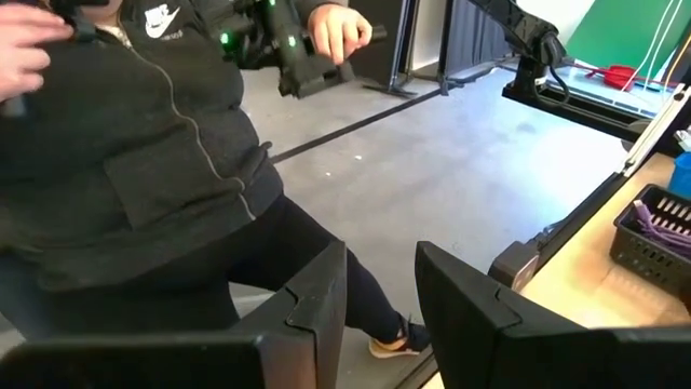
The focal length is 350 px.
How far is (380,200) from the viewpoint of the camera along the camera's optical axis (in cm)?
175.7

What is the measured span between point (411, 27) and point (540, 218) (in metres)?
1.774

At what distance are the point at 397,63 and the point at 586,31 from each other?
178.5 cm

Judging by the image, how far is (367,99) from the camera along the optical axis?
263.1 cm

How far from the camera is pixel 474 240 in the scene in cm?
154.7

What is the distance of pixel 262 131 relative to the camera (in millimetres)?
2305

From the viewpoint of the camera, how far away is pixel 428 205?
172.5cm

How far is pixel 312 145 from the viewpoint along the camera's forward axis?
7.034 feet

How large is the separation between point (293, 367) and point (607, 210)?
0.542 metres

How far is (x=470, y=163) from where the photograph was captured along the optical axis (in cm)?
199.5

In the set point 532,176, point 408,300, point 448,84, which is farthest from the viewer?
point 448,84

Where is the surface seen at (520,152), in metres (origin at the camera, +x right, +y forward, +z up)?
(1.006, 2.074, 0.259)

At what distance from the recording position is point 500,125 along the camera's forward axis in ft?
7.591

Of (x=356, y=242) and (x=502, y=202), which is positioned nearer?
(x=356, y=242)

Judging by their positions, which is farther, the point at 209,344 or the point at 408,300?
the point at 408,300

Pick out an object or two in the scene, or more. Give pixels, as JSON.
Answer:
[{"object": "seated person", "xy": [141, 141]}]

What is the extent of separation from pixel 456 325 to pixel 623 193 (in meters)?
0.549

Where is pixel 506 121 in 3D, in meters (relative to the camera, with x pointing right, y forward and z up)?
(1.051, 2.363, 0.507)
